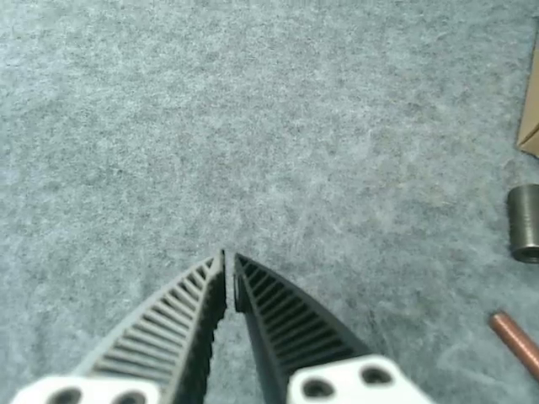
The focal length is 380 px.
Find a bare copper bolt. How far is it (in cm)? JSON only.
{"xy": [515, 337], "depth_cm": 15.8}
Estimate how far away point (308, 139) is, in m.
0.206
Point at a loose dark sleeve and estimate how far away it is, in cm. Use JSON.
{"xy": [525, 221], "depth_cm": 17.2}
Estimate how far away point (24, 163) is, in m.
0.202
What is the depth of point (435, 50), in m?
0.230
